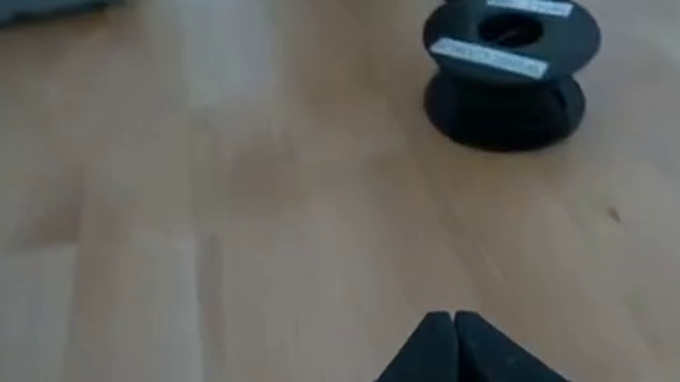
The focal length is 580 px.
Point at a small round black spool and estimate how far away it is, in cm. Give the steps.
Position in the image: (505, 103)
Edge pixels: (439, 69), (581, 69)
Apparent size = 581 - 439 = 142 px
Actual size ≈ 5.2 cm
Distance from the camera = focal length · actual size / apparent size = 580 · 5.2 / 142 = 21.2 cm
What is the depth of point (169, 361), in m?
0.178
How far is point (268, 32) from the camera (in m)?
0.300
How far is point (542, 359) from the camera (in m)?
0.172
